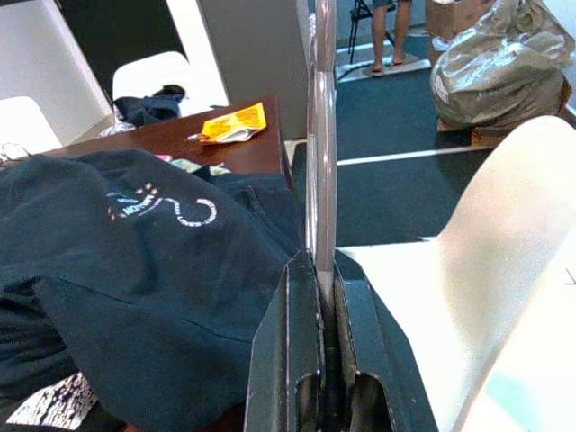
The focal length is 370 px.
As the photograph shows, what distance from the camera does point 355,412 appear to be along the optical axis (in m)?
0.065

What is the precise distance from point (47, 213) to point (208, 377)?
0.196 metres

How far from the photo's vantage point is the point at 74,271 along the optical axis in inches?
9.77

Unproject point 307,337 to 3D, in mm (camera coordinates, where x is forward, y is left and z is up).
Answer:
(69, -4, -24)

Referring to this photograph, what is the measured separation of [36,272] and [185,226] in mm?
104

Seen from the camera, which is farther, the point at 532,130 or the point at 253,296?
the point at 532,130

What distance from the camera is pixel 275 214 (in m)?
0.385

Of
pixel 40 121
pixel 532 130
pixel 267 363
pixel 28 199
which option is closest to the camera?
pixel 267 363

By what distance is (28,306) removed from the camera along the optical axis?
8.93 inches

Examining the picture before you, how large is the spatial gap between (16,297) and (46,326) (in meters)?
0.025

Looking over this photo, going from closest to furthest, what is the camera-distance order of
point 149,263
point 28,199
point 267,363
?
point 267,363 → point 149,263 → point 28,199

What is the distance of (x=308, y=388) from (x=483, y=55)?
168.4 cm

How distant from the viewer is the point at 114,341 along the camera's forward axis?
0.215 m

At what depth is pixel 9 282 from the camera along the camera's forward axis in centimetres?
23.2

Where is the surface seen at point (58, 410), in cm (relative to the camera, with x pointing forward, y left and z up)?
(22.9, 14.5, -12.6)

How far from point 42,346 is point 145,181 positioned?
6.23 inches

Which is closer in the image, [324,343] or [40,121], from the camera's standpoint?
[324,343]

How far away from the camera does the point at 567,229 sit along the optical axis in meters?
0.300

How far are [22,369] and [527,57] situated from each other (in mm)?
1665

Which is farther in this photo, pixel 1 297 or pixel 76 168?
pixel 76 168

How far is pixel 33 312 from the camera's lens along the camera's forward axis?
0.228 m

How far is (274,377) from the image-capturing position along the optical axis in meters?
0.065

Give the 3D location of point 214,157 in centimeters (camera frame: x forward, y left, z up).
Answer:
(57.4, 11.5, 8.5)
